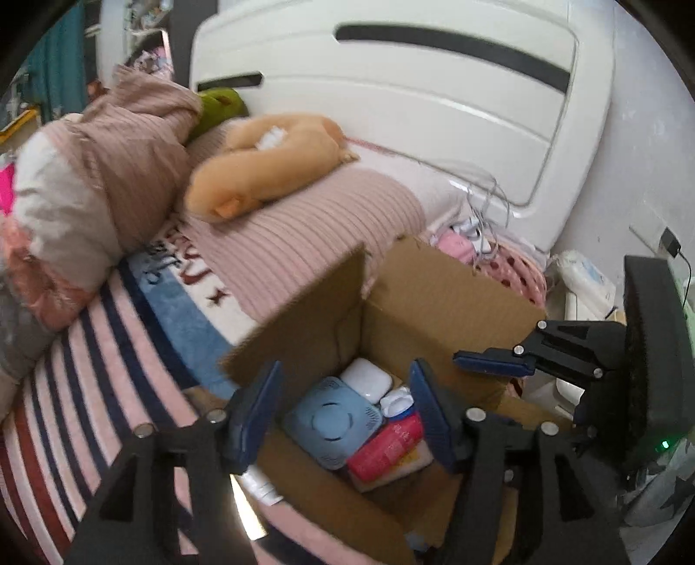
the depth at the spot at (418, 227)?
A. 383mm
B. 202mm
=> A.
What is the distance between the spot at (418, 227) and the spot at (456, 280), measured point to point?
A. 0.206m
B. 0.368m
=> A.
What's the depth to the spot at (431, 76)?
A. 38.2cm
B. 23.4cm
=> A.
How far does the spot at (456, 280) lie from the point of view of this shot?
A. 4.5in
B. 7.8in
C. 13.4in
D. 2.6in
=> B.
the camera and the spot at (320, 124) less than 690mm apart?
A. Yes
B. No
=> A.
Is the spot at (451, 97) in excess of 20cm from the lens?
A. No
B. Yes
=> B.
